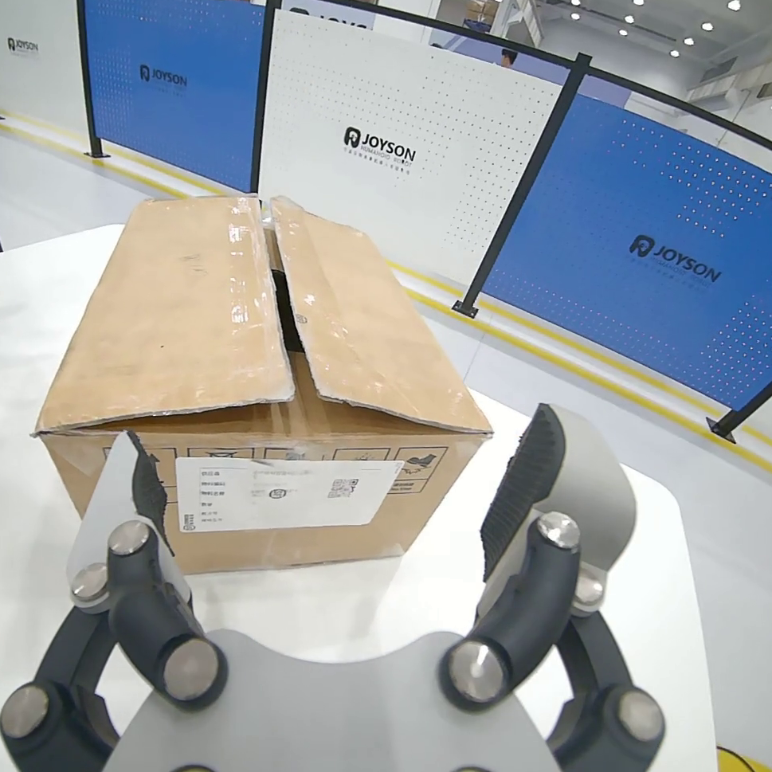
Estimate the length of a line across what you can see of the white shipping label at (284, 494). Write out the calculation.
Physical size ≈ 13.4 cm
Edges: (177, 494), (386, 494)
Apparent size = 386 − 177 = 209 px
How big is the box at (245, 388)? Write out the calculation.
Physical size ≈ 27.3 cm
Edges: (85, 310), (448, 487)
Apparent size = √((448 − 85)² + (487 − 310)²) = 404 px
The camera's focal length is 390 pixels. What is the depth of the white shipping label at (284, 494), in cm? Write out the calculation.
Distance = focal length × physical size / apparent size = 390 × 13.4 / 209 = 25.0 cm
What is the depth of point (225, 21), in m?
1.864
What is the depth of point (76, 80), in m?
2.406
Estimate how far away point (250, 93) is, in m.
2.028
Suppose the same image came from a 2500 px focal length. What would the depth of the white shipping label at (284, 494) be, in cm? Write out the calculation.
Distance = focal length × physical size / apparent size = 2500 × 13.4 / 209 = 160.3 cm
